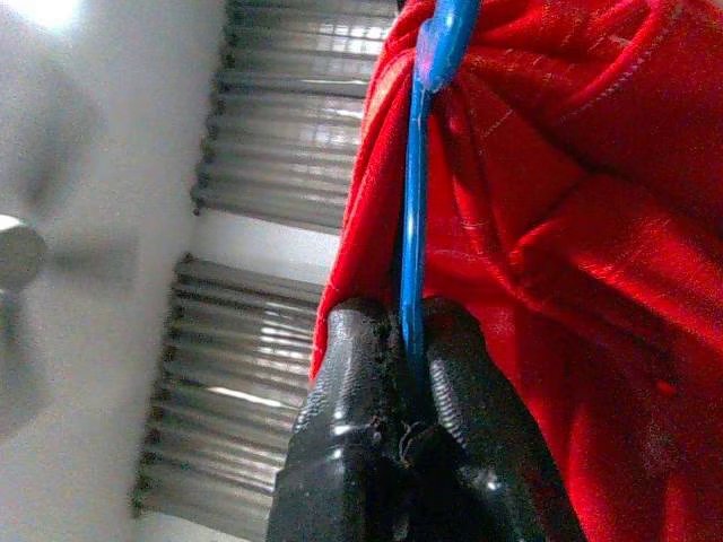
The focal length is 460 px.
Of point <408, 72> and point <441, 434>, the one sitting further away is point <408, 72>.
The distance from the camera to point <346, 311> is 3 inches.
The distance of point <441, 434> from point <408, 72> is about 3 inches.
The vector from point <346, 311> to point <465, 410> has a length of 1 inch.
